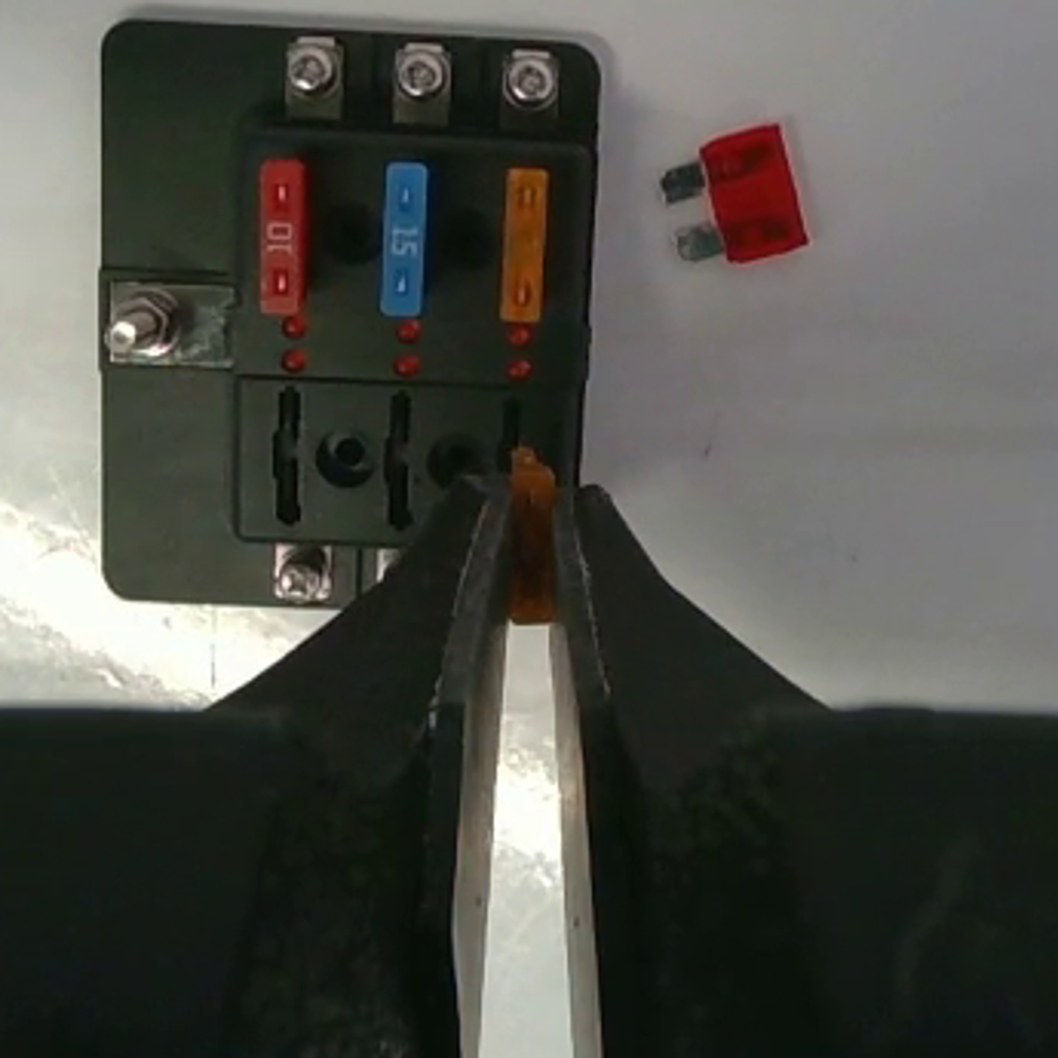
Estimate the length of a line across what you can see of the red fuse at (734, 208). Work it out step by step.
True span ~ 1.9 cm
Endpoints: (716, 140), (749, 262)
Apparent span = sqrt((749 - 716)**2 + (262 - 140)**2) = 126 px
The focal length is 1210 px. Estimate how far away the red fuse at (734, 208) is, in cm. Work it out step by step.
Depth = focal length * true span / apparent span = 1210 * 1.9 / 126 = 18.2 cm
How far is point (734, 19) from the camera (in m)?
0.177
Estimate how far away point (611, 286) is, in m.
0.182
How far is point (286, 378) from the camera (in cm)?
16.2
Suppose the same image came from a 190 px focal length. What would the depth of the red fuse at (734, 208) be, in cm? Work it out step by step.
Depth = focal length * true span / apparent span = 190 * 1.9 / 126 = 2.9 cm
